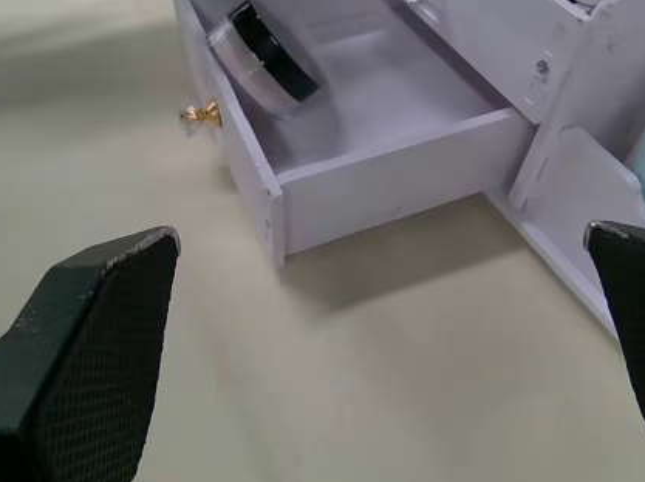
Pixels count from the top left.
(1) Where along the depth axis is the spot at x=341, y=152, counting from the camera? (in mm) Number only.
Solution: 286
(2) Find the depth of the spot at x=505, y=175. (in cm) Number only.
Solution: 28.1
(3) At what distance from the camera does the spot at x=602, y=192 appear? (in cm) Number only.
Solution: 23.2
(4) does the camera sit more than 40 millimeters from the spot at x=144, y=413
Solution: Yes.
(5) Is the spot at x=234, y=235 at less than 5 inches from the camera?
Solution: No.
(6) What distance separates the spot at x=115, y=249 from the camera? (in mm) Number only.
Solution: 83
